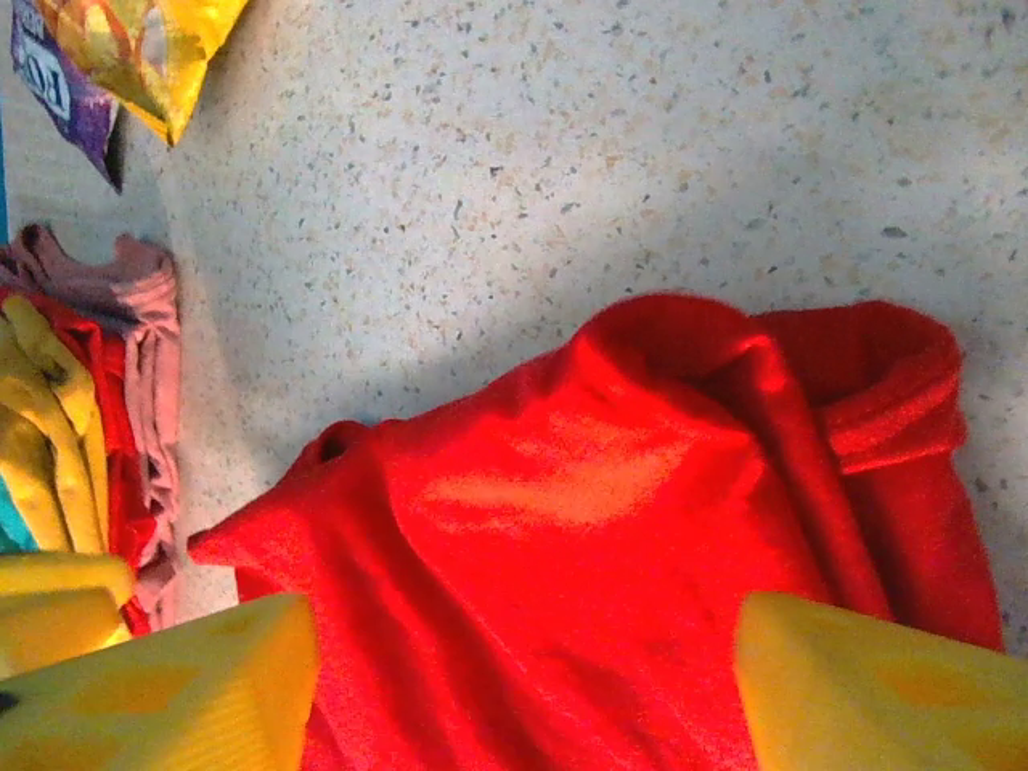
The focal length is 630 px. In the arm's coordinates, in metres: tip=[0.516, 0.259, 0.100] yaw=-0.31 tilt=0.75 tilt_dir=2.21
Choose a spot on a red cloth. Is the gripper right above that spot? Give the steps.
Red cloth: at (526, 561)
Going straight down, the gripper lands at: (657, 551)
Offset right in the image ≈ -0.036 m
Offset up in the image ≈ -0.009 m
Image right, in the arm's axes = (cos(yaw), sin(yaw)) = (cos(-0.31), sin(-0.31)) = (0.952, -0.305)
Image up, in the arm's axes = (-sin(yaw), cos(yaw)) = (0.305, 0.952)
Move = offset right * image right + offset up * image up = -0.036 * (0.952, -0.305) + (-0.009) * (0.305, 0.952) = (-0.037, 0.002) m
Target = tip + move = (0.516, 0.259) + (-0.037, 0.002) = (0.479, 0.261) m
Length of the move = sqrt((-0.037)^2 + 0.002^2) = 0.037 m
Lined up (within 0.02 m)? 0.037 >= 0.02, so no
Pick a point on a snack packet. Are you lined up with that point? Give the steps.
Snack packet: at (145, 48)
Going straight down, the gripper lands at: (657, 551)
Offset right in the image ≈ -0.233 m
Offset up in the image ≈ 0.172 m
Image right, in the arm's axes = (cos(yaw), sin(yaw)) = (cos(-0.31), sin(-0.31)) = (0.952, -0.305)
Image up, in the arm's axes = (-sin(yaw), cos(yaw)) = (0.305, 0.952)
Move = offset right * image right + offset up * image up = -0.233 * (0.952, -0.305) + 0.172 * (0.305, 0.952) = (-0.169, 0.235) m
Target = tip + move = (0.516, 0.259) + (-0.169, 0.235) = (0.347, 0.494) m
Length of the move = sqrt((-0.169)^2 + 0.235^2) = 0.289 m
Lined up (within 0.02 m)? 0.289 >= 0.02, so no
